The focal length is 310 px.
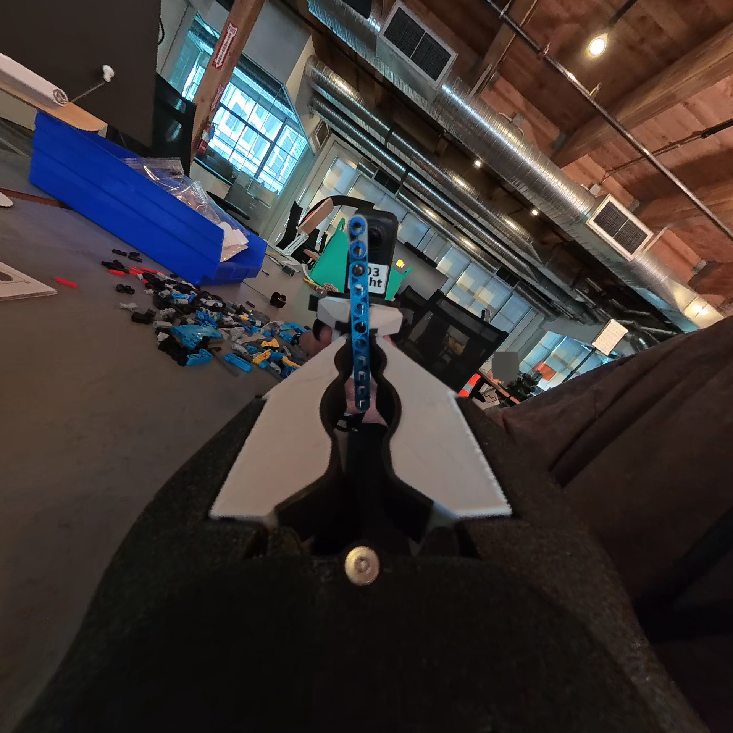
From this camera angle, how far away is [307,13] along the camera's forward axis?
154.34 inches

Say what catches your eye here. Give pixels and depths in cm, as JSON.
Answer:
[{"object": "blue holed beam", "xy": [360, 313], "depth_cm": 13.1}, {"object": "blue bin", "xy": [119, 206], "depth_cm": 44.8}, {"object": "tabletop", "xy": [71, 396], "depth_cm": 19.8}]

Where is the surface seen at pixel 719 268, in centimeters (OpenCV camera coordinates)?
(410.5, -113.8, 357.3)

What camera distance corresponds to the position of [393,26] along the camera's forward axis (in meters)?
2.730

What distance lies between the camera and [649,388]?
316 mm

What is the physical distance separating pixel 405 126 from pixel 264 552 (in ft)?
19.825

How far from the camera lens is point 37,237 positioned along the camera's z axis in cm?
33.4

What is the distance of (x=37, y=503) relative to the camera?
0.142 metres

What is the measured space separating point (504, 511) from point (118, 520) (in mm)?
187

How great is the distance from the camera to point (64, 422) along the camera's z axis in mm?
181

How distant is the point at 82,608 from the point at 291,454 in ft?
0.428

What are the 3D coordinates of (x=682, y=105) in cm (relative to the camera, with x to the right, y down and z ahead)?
(255.1, -210.8, 248.0)

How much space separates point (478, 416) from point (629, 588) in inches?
10.38

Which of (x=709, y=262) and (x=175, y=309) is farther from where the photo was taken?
(x=709, y=262)

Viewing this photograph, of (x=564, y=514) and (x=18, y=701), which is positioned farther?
(x=18, y=701)

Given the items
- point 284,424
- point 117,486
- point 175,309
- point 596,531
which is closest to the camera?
point 284,424

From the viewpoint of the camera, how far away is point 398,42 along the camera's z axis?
2.760m

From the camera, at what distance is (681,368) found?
30.5 cm
